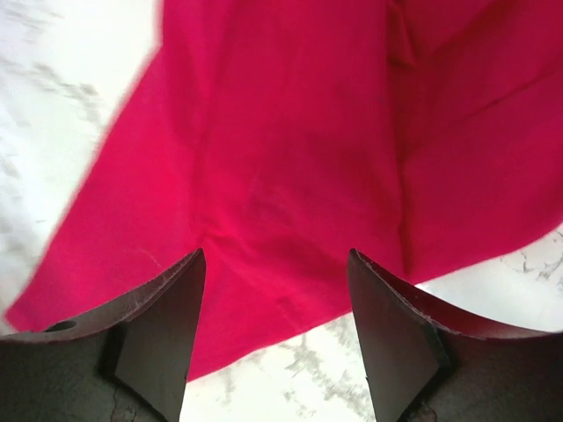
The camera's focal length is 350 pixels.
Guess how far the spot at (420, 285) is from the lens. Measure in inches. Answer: 7.4 inches
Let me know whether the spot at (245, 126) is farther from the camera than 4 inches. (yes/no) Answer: yes
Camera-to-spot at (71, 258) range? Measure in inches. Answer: 14.5 inches
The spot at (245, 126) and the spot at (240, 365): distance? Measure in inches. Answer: 7.6 inches
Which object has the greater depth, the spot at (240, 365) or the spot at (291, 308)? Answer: the spot at (240, 365)
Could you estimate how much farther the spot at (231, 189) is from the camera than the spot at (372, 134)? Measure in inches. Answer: 2.2 inches
